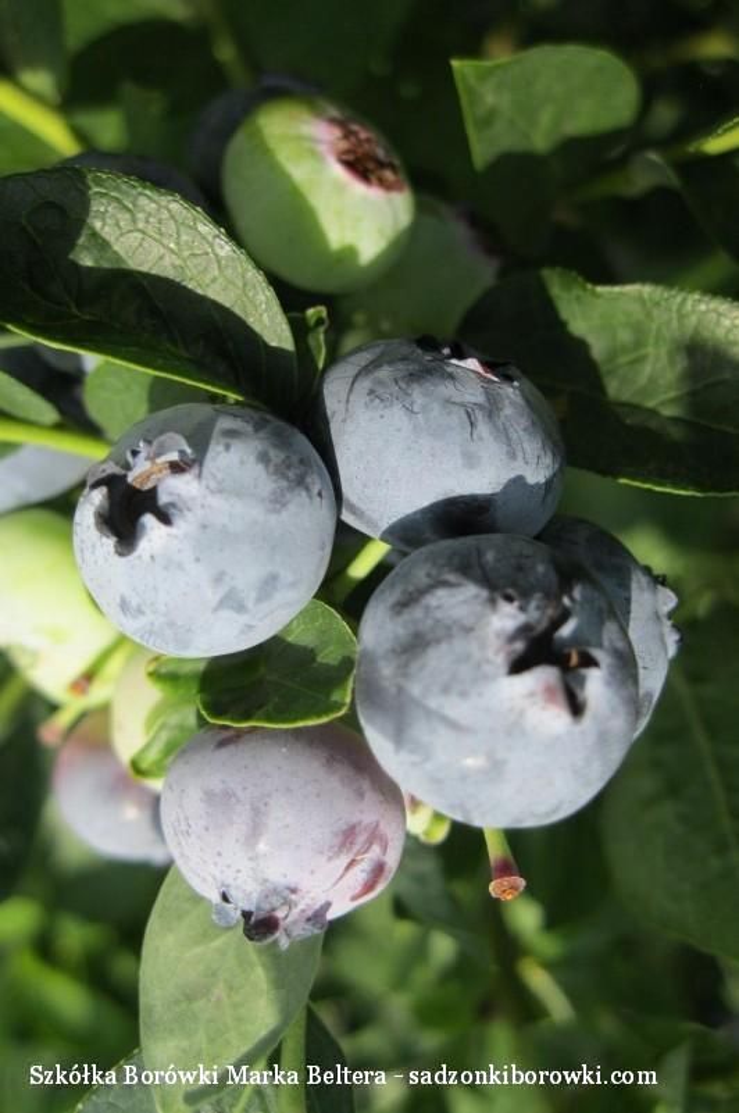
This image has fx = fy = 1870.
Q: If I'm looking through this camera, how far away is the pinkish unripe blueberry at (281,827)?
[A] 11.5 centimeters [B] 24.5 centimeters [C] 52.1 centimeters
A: A
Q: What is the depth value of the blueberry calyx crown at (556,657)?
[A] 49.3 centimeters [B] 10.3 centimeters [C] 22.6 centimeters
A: B
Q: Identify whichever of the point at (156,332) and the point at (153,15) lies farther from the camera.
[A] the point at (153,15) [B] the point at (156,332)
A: A
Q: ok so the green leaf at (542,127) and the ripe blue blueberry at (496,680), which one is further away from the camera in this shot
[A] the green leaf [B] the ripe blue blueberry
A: A
